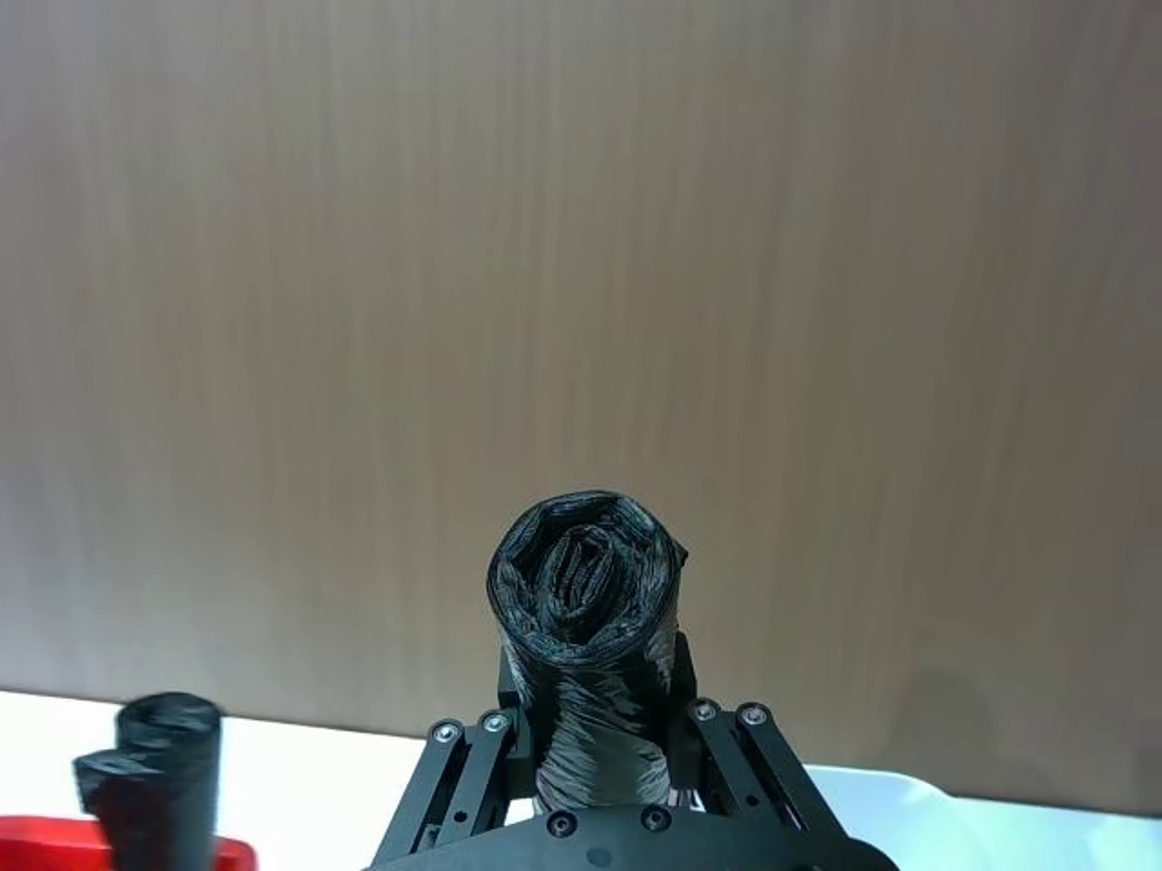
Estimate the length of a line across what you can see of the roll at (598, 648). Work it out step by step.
Real size ≈ 3.3 cm
Edges: (507, 655), (681, 642)
Apparent size = √((681 − 507)² + (655 − 642)²) = 174 px
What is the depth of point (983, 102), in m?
0.354
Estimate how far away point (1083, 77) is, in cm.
34.6
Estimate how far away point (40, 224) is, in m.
0.426
